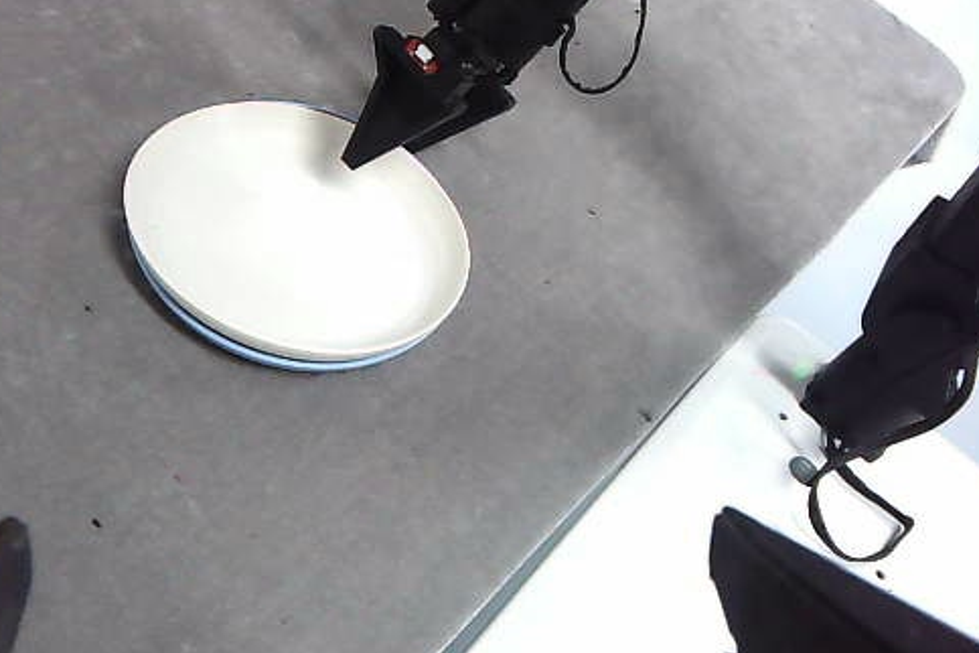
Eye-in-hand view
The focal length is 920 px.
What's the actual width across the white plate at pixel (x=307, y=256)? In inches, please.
approximately 8.0 in

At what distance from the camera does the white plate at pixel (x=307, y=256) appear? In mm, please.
approximately 544 mm

